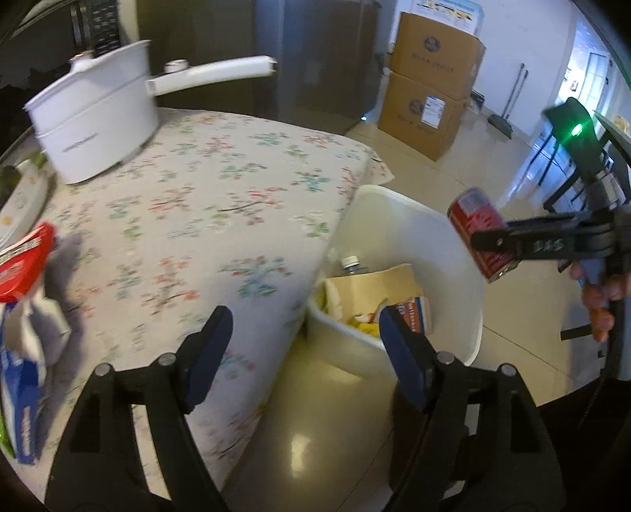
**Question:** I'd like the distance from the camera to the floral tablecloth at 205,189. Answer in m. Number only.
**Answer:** 0.246

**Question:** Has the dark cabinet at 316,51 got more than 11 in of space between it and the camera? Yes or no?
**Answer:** yes

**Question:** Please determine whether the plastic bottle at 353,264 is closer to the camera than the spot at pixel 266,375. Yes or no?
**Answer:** no

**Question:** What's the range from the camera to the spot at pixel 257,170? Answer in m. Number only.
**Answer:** 0.267

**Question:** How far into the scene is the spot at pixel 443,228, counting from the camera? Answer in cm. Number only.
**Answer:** 32.3

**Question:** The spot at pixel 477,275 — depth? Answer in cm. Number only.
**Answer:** 27.2

